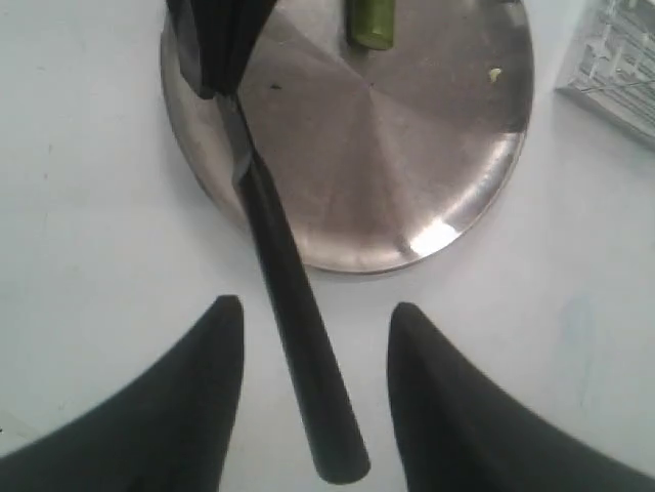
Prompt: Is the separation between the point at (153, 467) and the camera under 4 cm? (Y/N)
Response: N.

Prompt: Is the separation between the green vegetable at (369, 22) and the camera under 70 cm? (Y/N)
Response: Y.

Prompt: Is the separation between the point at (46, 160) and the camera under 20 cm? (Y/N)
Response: N.

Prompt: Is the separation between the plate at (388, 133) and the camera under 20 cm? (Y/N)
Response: N.

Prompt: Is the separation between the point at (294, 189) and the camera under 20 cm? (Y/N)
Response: N.

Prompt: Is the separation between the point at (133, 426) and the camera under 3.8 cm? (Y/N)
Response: N.

